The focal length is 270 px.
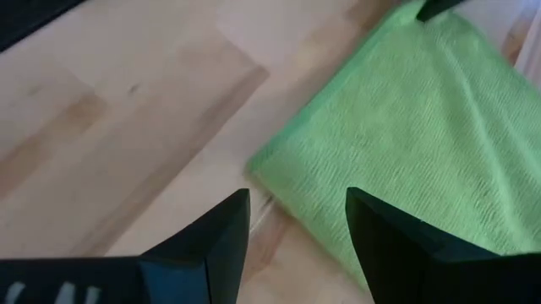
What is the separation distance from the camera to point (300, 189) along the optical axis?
13.9 cm

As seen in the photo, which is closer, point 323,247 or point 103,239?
point 103,239

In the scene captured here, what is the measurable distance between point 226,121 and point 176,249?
0.087 meters

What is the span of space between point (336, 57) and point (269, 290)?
136 mm

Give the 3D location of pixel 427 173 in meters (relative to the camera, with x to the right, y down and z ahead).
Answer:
(0.090, 0.012, 0.161)

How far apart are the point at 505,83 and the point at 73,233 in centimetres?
28.2

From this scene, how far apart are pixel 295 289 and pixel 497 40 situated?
0.241 meters

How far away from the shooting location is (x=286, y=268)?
126 mm

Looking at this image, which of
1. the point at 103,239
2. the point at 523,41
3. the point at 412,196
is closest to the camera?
the point at 103,239

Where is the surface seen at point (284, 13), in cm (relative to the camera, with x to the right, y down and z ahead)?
(0.6, -8.6, 16.9)

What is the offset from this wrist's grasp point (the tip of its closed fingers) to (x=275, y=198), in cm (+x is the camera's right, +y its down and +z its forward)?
(-1.0, 0.4, 2.5)

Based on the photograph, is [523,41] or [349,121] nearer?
[349,121]

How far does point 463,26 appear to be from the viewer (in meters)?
0.208

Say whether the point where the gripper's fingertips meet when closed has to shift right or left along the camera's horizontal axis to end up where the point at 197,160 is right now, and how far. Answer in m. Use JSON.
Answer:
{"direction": "left", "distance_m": 0.047}

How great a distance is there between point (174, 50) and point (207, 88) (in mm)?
27

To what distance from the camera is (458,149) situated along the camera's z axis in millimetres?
172

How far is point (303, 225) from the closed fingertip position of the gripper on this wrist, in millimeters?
30

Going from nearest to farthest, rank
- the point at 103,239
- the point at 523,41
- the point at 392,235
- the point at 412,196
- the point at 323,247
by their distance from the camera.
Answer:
the point at 392,235
the point at 103,239
the point at 323,247
the point at 412,196
the point at 523,41

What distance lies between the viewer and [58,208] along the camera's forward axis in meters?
0.110

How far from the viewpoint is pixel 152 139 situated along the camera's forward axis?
0.127 metres

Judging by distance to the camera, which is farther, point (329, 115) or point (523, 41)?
point (523, 41)

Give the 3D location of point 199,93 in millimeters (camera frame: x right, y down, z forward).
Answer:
(-38, -31, 140)

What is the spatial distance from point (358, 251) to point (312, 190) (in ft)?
0.162

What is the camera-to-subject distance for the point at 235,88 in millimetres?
146

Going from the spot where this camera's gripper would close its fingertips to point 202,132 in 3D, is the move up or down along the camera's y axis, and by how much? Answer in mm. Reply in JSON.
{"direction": "up", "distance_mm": 29}

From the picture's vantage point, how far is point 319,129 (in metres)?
0.151

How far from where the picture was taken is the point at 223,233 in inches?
2.73
